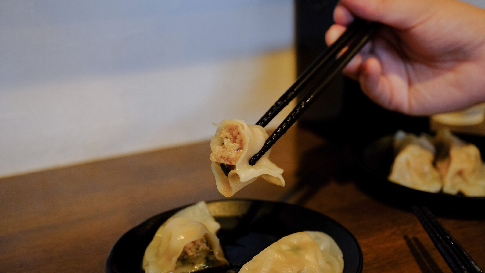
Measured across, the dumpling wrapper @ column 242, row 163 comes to 4.4 centimeters.
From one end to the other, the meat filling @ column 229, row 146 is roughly 2.7 centimeters.
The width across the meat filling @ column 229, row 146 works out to 1.8 centimeters.
